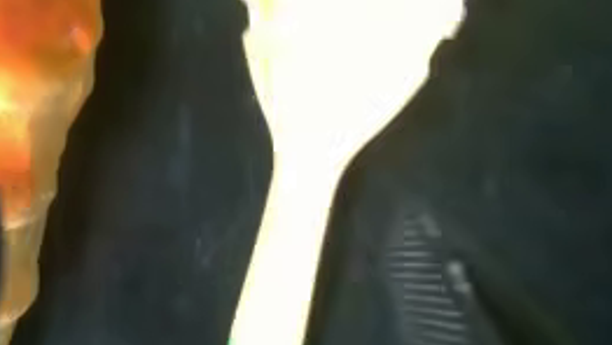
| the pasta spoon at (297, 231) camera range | 0.142 m |
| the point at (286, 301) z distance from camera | 0.146 m |
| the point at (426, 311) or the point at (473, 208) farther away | The point at (473, 208) |
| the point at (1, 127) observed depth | 0.118 m |
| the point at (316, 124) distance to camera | 0.137 m |
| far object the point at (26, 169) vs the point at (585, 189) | The point at (585, 189) |
